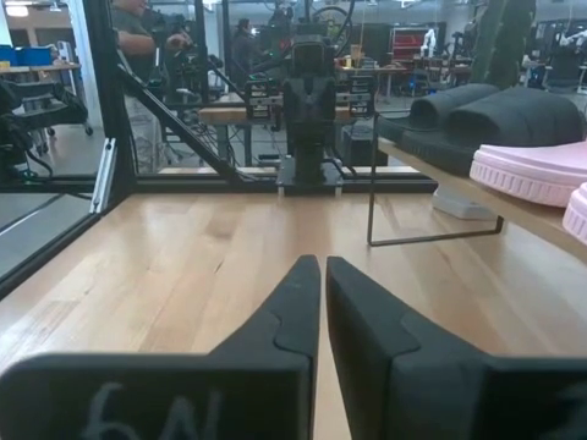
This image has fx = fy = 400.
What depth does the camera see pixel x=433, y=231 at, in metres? The camera is 0.604 m from pixel x=433, y=231.
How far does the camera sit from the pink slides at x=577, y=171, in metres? Somewhere near 0.253 m.
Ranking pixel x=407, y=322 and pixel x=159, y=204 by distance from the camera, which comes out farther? Pixel x=159, y=204.
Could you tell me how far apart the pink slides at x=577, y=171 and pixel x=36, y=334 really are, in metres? Straight line: 0.473 m.
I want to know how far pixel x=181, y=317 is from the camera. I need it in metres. The depth is 0.412 m.
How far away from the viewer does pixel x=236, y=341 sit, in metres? Estimated at 0.064 m.
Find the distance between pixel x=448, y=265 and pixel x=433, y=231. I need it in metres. Somewhere around 0.105 m.
